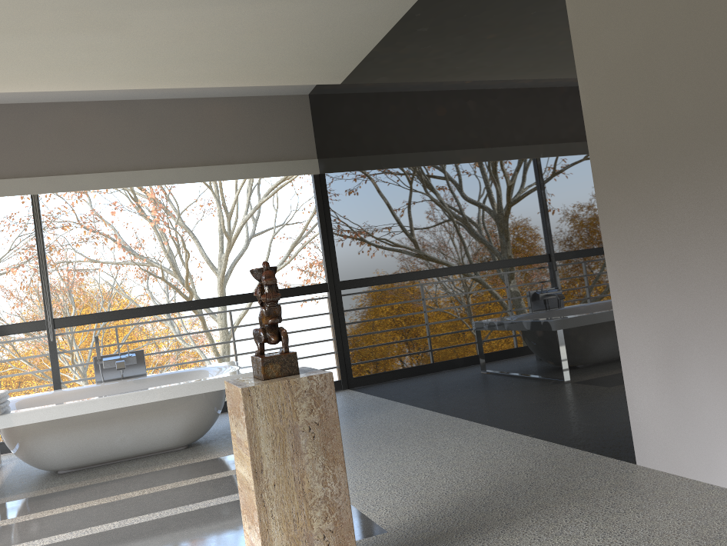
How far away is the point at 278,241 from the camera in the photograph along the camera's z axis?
8.73 metres

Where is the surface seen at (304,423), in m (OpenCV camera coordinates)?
(-0.18, 0.46, 2.08)

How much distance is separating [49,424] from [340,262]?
10.0ft

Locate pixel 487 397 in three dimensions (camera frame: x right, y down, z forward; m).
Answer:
(0.77, 0.77, 4.24)

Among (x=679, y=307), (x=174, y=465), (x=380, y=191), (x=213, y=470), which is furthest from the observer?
(x=380, y=191)

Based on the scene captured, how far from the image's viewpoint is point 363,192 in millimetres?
5784

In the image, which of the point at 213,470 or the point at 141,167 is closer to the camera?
the point at 213,470

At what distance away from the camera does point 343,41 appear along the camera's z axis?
500cm

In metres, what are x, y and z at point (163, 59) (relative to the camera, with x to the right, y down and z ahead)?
(-1.44, -1.53, 4.87)

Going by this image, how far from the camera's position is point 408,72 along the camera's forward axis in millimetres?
4724

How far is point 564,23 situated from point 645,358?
5.13 feet

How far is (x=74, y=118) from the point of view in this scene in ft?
20.0

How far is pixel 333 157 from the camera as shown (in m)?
6.39

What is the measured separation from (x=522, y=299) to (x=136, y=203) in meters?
14.5

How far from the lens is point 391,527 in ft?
8.81

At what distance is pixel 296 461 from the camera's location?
2.06 meters

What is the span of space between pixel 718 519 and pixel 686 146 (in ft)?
4.41

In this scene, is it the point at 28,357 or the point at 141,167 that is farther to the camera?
the point at 28,357

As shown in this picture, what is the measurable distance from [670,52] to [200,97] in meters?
4.83

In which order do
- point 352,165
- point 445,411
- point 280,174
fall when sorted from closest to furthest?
point 445,411 < point 352,165 < point 280,174

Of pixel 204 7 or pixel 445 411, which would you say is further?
pixel 445 411

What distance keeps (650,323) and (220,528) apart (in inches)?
80.4

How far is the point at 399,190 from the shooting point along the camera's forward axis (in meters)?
5.10
